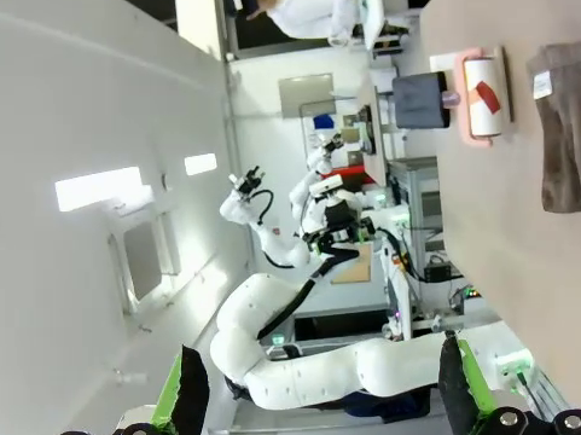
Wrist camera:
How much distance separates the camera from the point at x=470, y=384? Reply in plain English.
I'd say 0.3 feet.

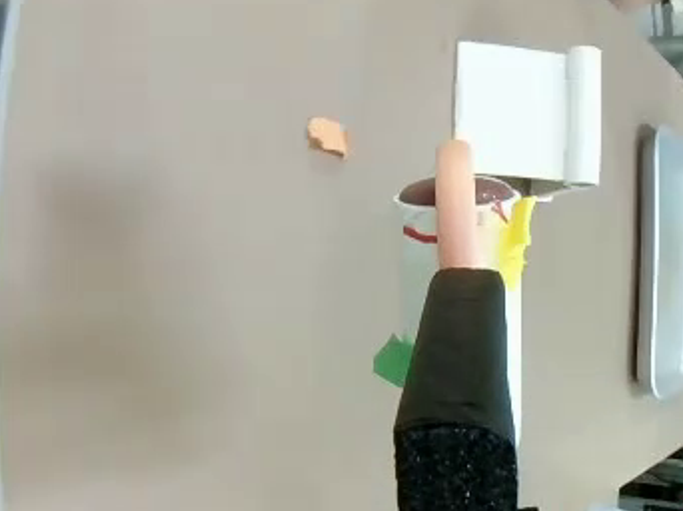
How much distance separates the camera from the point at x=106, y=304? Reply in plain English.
I'd say 1.0 feet.

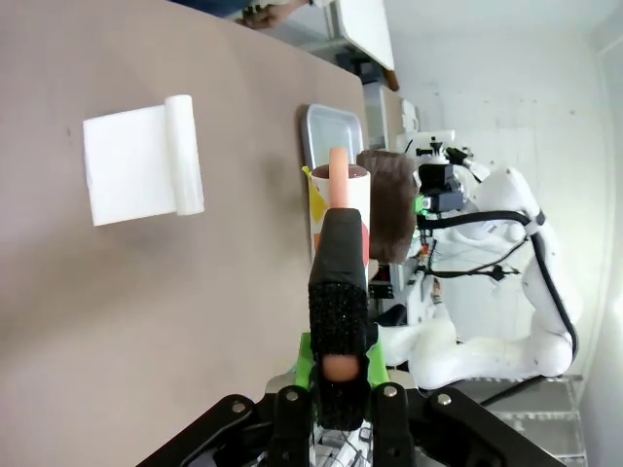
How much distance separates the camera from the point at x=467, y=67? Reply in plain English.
I'd say 9.7 feet.

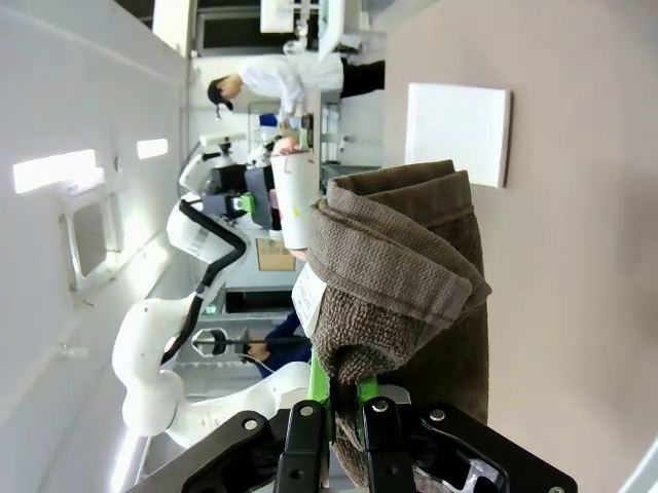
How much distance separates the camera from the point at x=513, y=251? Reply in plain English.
I'd say 1.2 feet.

